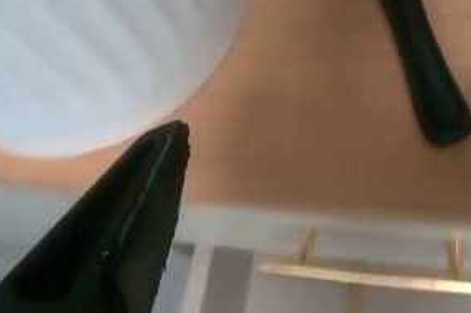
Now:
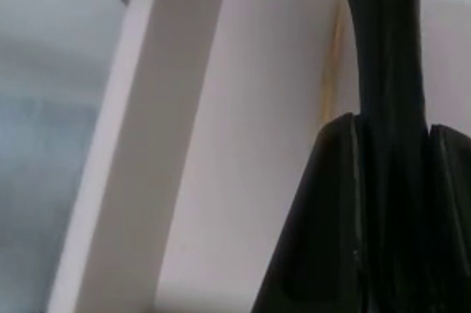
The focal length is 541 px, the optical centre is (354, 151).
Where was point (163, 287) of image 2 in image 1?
out of view
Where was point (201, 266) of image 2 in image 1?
out of view
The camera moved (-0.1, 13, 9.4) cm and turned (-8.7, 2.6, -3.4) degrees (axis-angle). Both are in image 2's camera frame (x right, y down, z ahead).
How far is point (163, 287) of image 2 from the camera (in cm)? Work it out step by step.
In image 1: out of view, so can't triangulate
Depth ≈ 50.4 cm
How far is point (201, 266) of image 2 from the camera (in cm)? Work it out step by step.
In image 1: out of view, so can't triangulate
Depth ≈ 50.7 cm
